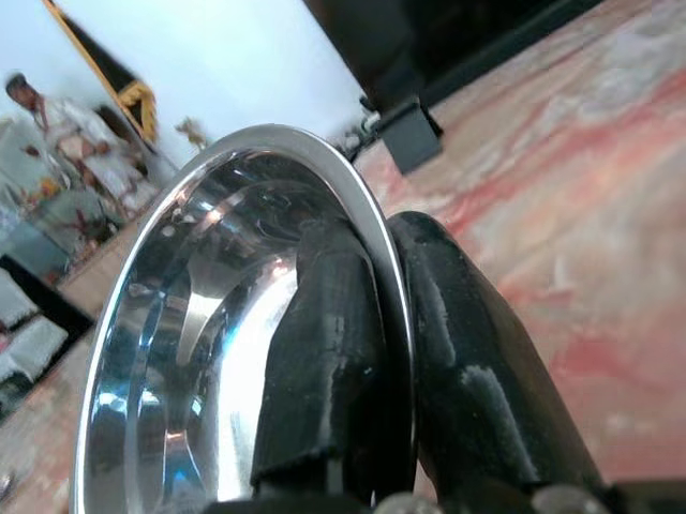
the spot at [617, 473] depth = 0.161 metres
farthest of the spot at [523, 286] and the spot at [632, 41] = the spot at [632, 41]
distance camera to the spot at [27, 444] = 0.791 metres
